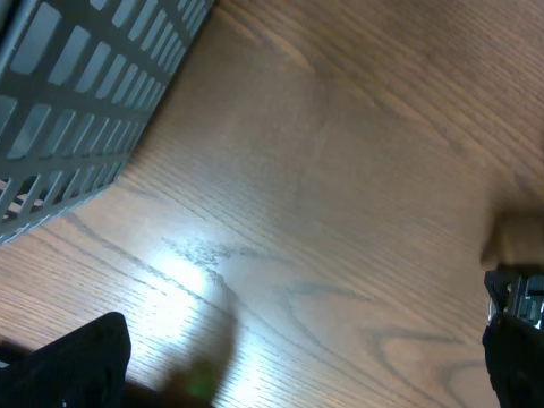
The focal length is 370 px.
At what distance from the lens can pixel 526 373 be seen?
74 mm

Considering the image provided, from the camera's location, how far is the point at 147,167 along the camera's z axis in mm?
375

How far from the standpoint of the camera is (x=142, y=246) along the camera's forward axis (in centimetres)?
38.4

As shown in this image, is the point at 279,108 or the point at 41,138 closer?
the point at 41,138

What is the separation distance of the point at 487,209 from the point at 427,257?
8.5 cm

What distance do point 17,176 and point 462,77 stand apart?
0.384 m

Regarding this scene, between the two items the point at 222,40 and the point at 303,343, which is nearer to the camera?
the point at 222,40

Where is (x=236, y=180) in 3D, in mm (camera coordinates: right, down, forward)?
(-35, -23, 376)

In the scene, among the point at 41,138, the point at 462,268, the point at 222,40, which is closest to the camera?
the point at 41,138

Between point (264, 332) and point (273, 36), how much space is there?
0.995 ft

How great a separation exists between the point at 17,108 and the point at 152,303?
0.281 m

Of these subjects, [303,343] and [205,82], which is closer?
[205,82]

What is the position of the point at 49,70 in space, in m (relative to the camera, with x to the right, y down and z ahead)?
(-0.089, -0.053, 0.154)

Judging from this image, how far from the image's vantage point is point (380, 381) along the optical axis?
0.403 m

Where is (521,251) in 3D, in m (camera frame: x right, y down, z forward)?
(0.280, 0.053, 0.386)

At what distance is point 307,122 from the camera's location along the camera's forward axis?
370mm

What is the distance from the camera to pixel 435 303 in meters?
0.393

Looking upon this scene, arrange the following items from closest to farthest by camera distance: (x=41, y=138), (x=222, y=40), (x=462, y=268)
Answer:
(x=41, y=138), (x=222, y=40), (x=462, y=268)

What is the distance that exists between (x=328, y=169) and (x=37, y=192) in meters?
0.250

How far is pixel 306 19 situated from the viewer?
1.175 feet

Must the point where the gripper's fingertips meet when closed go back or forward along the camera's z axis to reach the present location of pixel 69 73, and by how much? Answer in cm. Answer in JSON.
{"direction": "forward", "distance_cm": 7.5}

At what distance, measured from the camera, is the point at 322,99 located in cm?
36.7

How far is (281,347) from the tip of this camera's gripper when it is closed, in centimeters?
32.6

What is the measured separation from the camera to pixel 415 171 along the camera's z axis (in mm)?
376

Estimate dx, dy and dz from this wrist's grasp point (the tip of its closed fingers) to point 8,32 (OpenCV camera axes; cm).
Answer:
(-8.7, -8.6, 2.4)

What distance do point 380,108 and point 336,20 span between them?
9.6cm

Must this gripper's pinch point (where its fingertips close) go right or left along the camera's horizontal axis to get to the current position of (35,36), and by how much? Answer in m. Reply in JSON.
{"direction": "left", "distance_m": 0.090}
